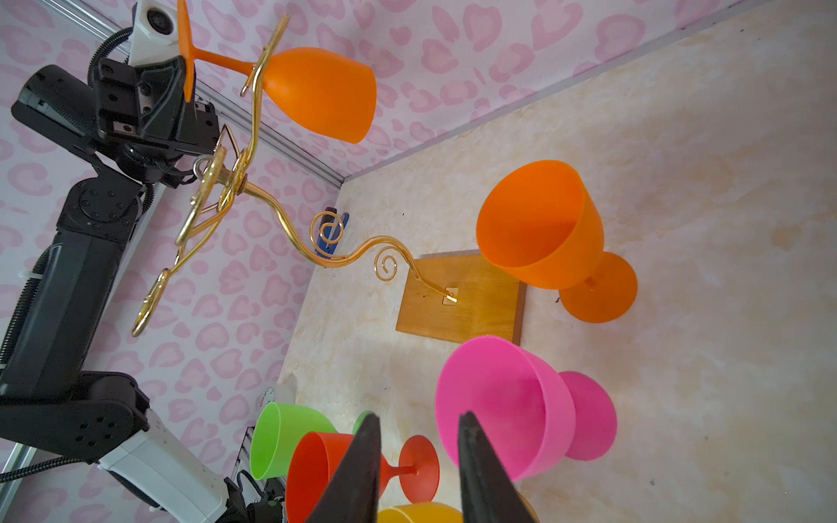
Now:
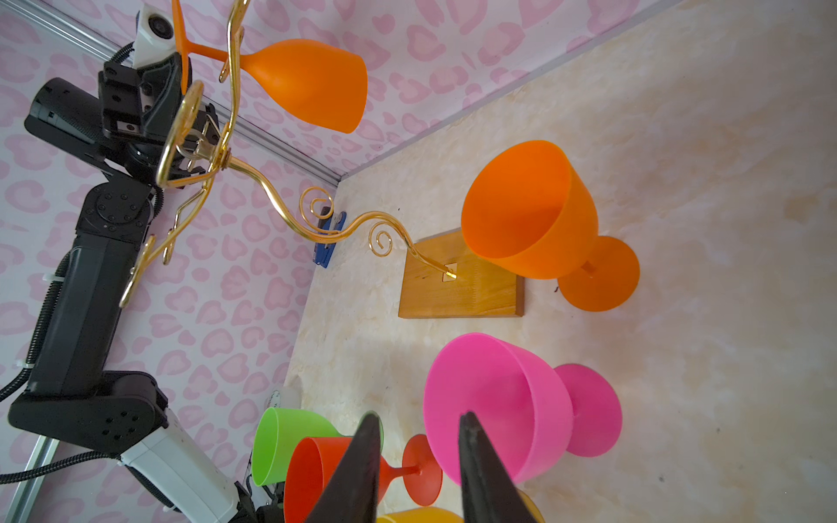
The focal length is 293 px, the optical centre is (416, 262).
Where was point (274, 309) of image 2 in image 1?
[271, 306]
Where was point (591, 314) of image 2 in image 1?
[590, 325]
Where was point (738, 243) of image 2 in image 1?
[729, 266]
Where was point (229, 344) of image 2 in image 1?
[224, 338]
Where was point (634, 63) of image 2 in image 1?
[637, 92]
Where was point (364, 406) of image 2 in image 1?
[361, 406]
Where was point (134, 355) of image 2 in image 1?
[128, 345]
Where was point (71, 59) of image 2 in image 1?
[81, 44]
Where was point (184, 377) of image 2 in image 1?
[176, 370]
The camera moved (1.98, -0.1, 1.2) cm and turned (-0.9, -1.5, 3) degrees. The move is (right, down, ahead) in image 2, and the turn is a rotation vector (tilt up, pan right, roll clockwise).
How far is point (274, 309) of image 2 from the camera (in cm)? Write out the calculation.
In image 1: (271, 306)
Lens distortion: small
Without the rotation = (271, 306) rotated by (0.9, 1.5, -3) degrees = (283, 308)
Disparity in x = 283 - 274 = 9 px, too small to triangulate
Estimated depth ~ 85.4 cm
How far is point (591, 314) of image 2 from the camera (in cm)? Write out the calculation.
In image 1: (590, 325)
Lens distortion: small
Without the rotation = (590, 325) rotated by (0.9, 1.5, -3) degrees = (603, 312)
Disparity in x = 603 - 591 = 12 px
Pixels from centre = 603 - 416 = 187 px
Depth = (focal length * move right - pixels from centre * move ahead) / disparity = (293 * 1.98 - 187 * 1.2) / 12 = (580.14 - 224.4) / 12 = 355.74 / 12 = 29.6 cm
